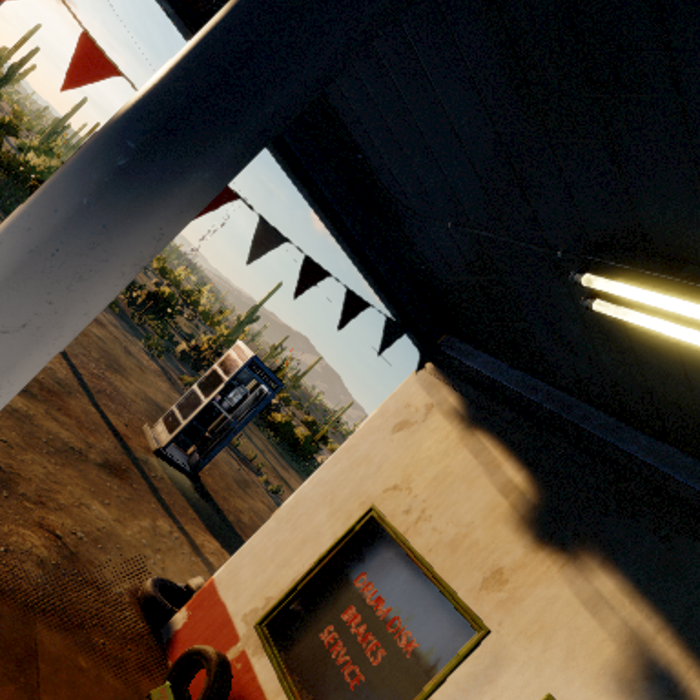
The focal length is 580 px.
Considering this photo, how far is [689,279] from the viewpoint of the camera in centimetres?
236

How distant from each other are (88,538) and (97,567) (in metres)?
0.46

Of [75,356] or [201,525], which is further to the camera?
[75,356]

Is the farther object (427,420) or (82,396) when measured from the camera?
(82,396)

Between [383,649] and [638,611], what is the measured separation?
1.91 metres

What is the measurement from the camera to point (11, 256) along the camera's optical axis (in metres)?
1.34

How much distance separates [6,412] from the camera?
7.49m

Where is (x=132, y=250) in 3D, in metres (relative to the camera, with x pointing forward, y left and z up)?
(1.43, 0.51, 0.22)

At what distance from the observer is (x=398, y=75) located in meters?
3.20

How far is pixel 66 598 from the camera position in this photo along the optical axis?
5.14 metres

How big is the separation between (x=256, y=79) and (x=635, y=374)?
2965 mm

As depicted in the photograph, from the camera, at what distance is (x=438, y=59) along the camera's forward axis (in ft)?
9.27

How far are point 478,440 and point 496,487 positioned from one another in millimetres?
560

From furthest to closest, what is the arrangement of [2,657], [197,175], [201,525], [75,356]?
[75,356] > [201,525] > [2,657] > [197,175]

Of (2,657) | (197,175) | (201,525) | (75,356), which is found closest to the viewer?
(197,175)

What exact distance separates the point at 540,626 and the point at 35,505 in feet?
16.9

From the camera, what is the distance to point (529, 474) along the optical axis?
458 centimetres

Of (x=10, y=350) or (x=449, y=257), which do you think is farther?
(x=449, y=257)

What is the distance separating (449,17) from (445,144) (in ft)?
2.64

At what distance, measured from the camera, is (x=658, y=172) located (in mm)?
2246

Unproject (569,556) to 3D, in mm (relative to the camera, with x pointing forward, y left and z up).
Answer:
(3924, -1554, -1472)

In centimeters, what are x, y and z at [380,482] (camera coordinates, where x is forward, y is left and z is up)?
(547, -29, -129)

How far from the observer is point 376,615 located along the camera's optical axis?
14.9 feet
